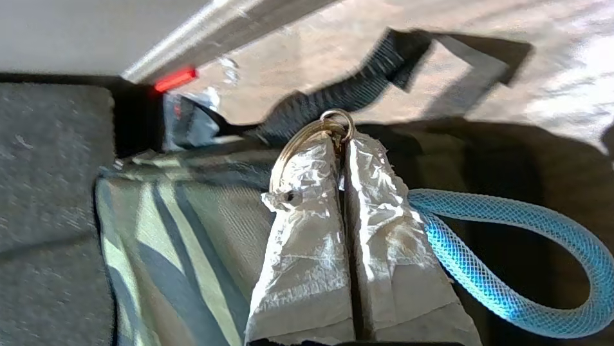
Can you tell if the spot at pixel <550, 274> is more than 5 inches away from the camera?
Yes
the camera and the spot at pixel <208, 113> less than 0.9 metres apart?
Yes
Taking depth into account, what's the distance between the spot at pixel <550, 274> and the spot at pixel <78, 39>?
Roughly 495 millimetres
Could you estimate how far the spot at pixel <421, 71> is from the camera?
Roughly 278 millimetres
